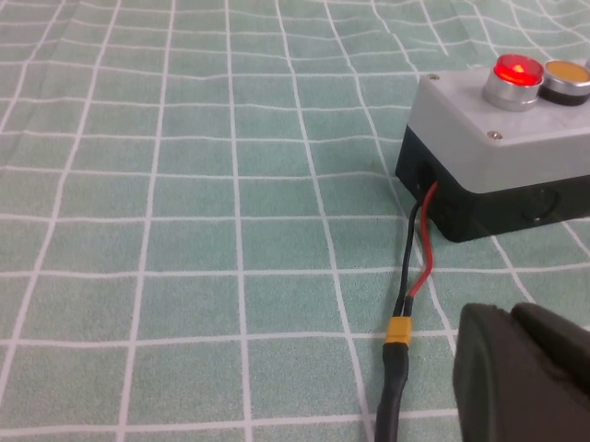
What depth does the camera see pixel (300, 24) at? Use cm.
55.0 centimeters
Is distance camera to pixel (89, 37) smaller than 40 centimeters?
No
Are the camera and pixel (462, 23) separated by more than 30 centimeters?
Yes
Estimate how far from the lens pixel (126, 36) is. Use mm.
509 millimeters
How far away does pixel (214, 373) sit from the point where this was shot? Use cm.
25.1 centimeters
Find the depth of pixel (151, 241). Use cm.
31.2 centimeters
